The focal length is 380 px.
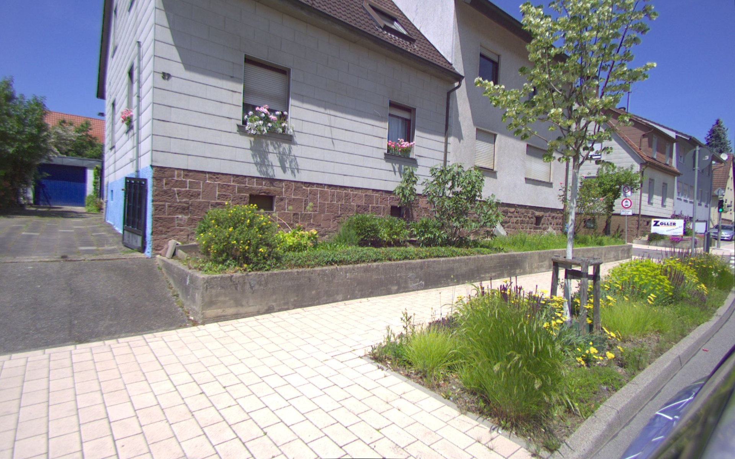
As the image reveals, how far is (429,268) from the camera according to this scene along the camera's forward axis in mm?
7357

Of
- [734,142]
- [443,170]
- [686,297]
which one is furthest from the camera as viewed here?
[734,142]

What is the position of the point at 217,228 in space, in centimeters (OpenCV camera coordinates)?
(-199, 5, 522)

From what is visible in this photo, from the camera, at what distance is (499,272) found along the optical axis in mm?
8931

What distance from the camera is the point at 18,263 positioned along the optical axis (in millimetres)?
5571

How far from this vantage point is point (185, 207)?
23.2 ft

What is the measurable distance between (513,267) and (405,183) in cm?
348

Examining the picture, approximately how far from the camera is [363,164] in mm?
9697

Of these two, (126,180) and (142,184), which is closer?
(142,184)

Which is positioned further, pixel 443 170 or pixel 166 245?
pixel 443 170

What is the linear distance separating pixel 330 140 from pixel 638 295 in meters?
6.69

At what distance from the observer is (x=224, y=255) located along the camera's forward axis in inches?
206

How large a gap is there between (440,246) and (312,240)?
3.12m

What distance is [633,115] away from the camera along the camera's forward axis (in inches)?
188

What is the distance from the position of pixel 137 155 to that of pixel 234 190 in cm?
198

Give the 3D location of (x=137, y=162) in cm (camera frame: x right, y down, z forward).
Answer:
(-444, -119, 749)

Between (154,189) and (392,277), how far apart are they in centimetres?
450

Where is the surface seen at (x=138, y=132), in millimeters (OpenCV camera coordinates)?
(-4400, -1740, 7449)

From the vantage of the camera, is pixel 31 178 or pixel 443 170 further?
pixel 31 178

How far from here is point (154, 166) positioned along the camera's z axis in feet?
22.0

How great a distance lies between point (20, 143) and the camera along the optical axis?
13.4 metres

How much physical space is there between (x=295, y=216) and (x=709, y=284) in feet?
30.9

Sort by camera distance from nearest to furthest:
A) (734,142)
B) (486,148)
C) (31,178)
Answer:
1. (486,148)
2. (31,178)
3. (734,142)
